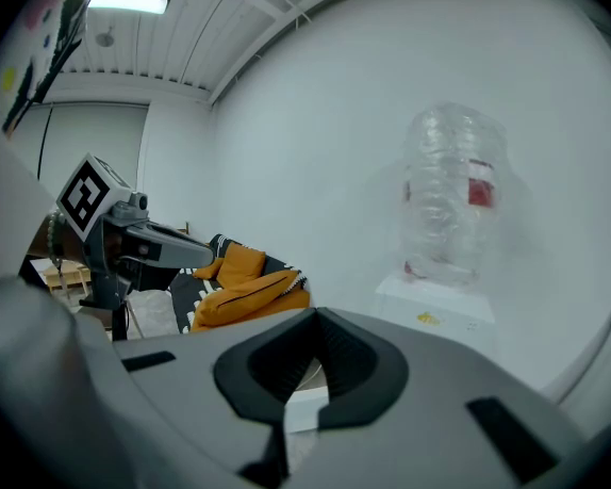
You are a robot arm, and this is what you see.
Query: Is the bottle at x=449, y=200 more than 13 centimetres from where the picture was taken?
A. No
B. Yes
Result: B.
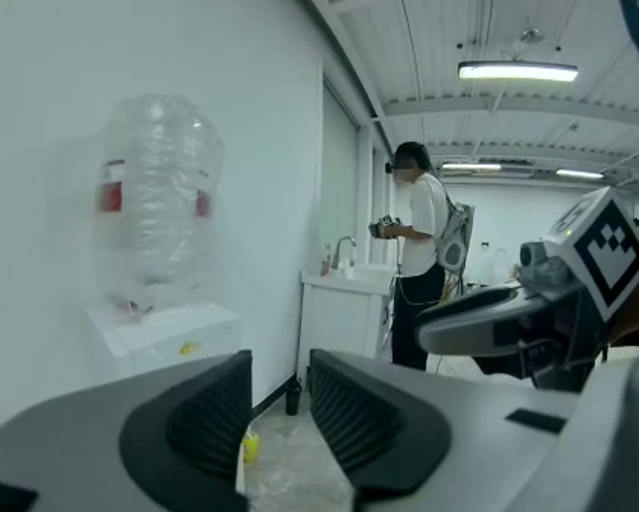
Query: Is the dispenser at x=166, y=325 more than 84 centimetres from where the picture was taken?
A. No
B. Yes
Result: A.
